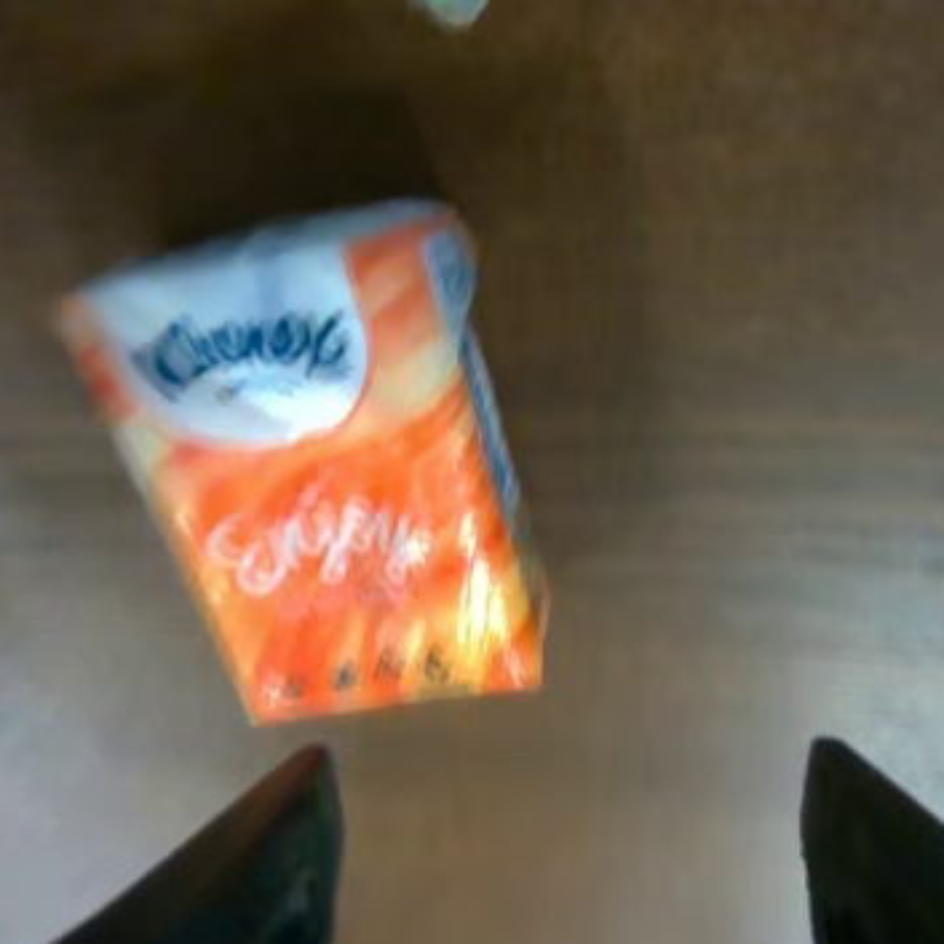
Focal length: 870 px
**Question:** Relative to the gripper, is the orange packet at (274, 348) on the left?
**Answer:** yes

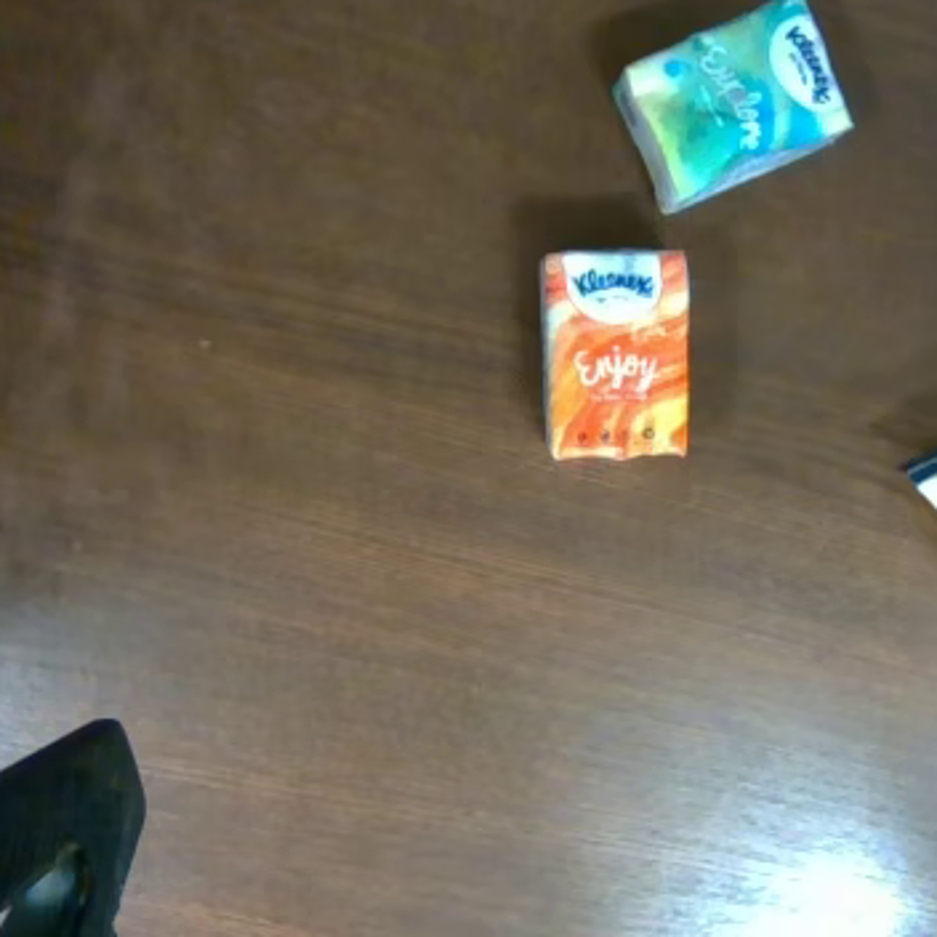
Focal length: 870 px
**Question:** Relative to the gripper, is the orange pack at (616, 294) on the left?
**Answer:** no

